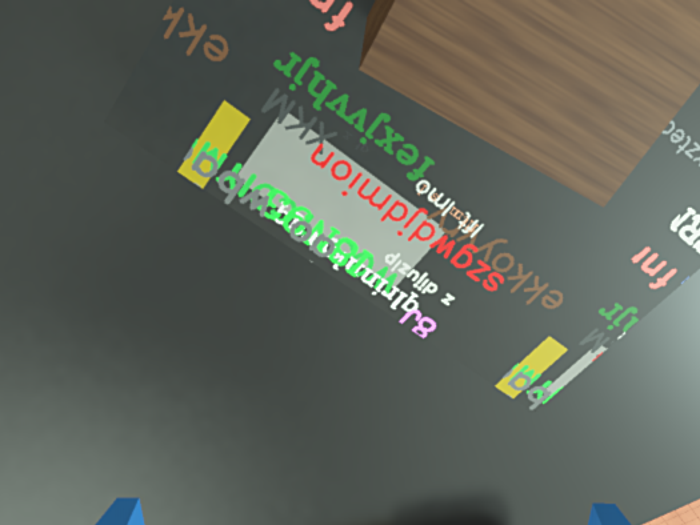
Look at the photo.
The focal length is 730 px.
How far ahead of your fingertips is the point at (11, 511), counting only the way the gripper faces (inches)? 3.9 inches
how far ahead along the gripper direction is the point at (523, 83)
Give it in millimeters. 21 millimeters
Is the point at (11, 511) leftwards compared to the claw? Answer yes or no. yes
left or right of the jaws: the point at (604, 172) right
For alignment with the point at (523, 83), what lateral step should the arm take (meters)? right 0.023 meters
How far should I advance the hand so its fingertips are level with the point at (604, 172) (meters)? 0.021 meters
